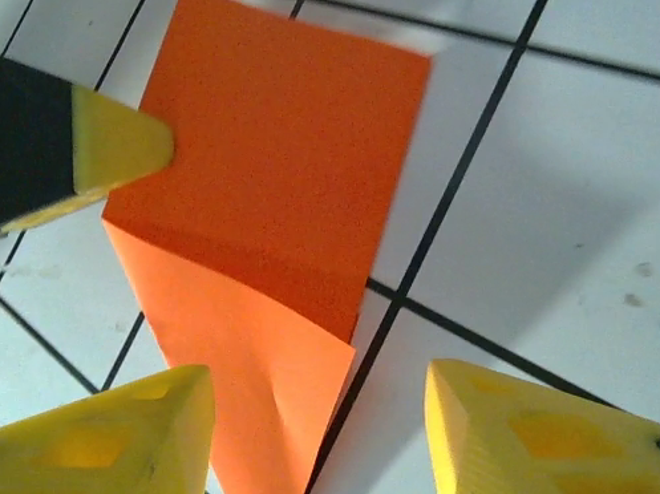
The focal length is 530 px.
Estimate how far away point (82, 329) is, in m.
0.244
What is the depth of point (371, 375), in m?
0.181
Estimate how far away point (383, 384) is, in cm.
17.8
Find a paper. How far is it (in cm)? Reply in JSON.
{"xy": [279, 191], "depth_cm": 19.3}
